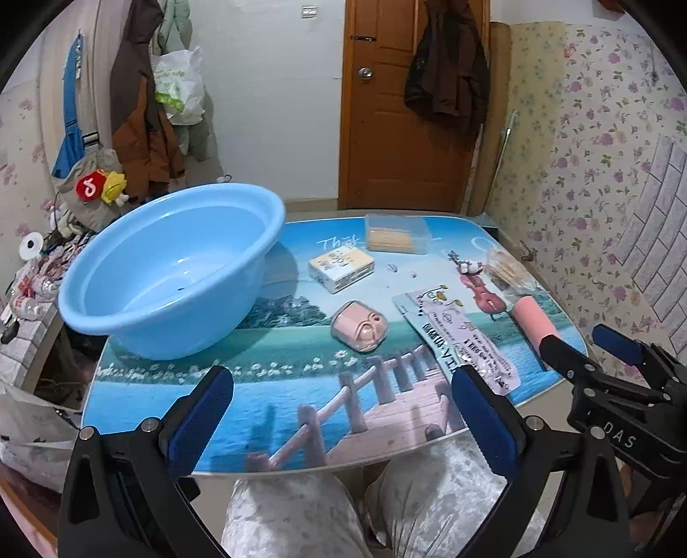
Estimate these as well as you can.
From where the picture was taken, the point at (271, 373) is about 0.7 feet away.
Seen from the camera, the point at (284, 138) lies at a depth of 4.3 feet.
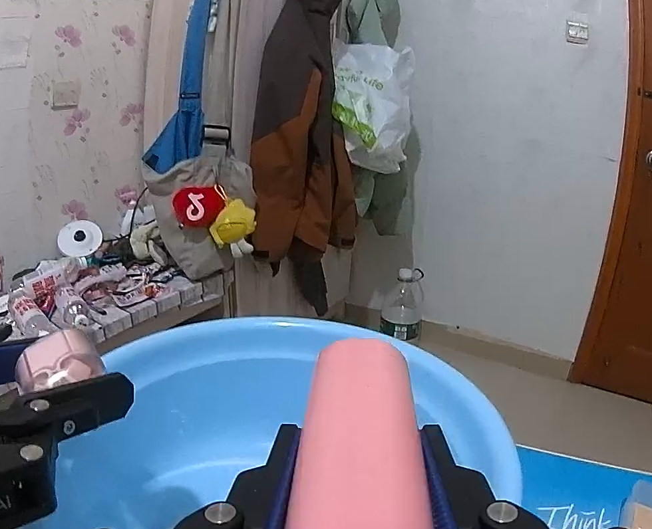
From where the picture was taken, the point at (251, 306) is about 3.9 feet away.
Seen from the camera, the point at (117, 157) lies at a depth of 3.8 feet.
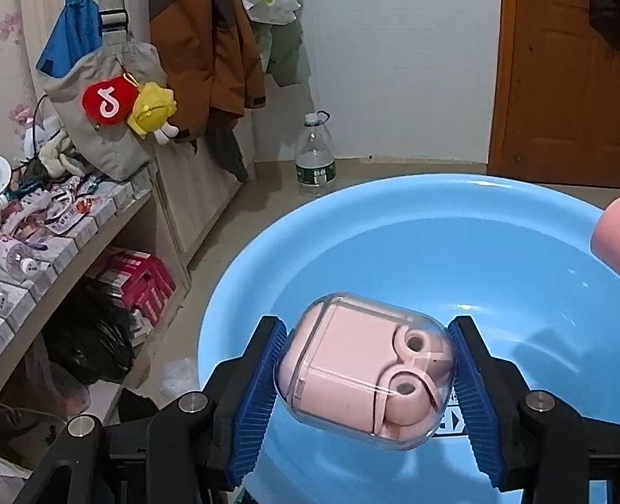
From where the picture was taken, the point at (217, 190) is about 4.3 feet away.
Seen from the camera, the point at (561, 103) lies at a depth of 4.1 feet.
